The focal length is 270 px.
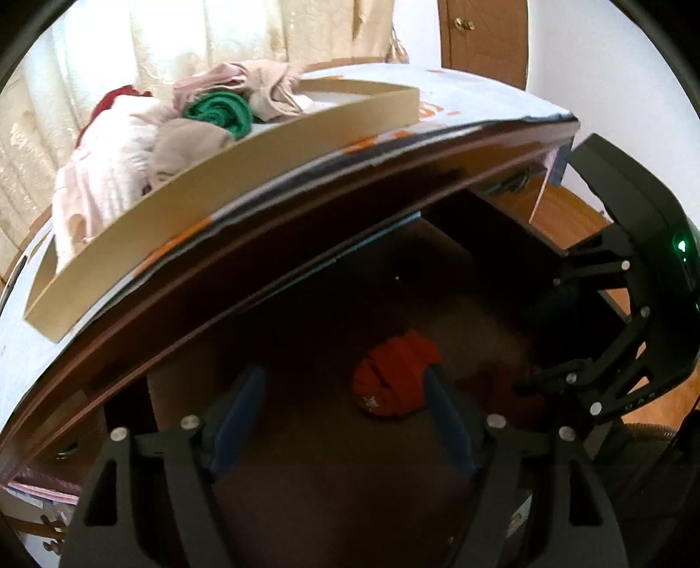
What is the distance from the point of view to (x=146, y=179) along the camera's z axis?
13.4cm

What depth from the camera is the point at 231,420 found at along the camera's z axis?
77mm

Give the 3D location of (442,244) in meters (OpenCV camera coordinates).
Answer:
(0.118, -0.064, 0.297)

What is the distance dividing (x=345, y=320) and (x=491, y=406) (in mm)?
155

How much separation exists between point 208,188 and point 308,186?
0.169ft

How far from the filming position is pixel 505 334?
0.222 m

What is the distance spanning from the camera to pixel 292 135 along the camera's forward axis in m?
0.122

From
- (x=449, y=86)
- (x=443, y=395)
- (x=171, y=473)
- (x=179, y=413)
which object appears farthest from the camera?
(x=449, y=86)

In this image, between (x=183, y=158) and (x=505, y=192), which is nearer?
(x=183, y=158)

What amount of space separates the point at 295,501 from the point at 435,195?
265 mm

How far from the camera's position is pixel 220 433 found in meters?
0.068

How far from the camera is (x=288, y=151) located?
0.417 feet

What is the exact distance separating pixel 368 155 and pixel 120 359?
0.187m

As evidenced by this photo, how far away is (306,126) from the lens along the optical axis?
12.3 centimetres

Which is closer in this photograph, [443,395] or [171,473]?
[171,473]

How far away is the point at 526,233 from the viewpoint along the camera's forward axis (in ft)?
0.643

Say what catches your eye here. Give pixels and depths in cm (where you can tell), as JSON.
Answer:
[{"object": "wooden door", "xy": [480, 39]}, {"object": "shallow cardboard tray", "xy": [219, 184], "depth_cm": 11.5}]

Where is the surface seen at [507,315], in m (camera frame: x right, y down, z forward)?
(0.167, 0.017, 0.233)
